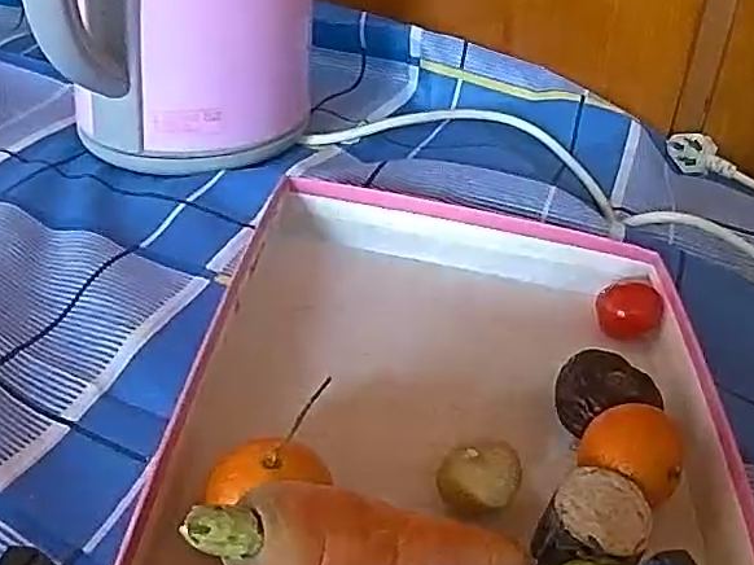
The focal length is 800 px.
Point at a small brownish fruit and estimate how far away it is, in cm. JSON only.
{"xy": [478, 474], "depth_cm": 24.4}
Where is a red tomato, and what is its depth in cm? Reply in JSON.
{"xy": [631, 306], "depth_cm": 33.7}
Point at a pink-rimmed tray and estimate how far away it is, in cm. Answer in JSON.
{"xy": [249, 287], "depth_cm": 31.7}
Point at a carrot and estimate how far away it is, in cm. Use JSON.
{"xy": [378, 539], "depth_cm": 19.2}
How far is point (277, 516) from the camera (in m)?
0.179
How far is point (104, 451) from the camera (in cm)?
26.1
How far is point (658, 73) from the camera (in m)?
0.521
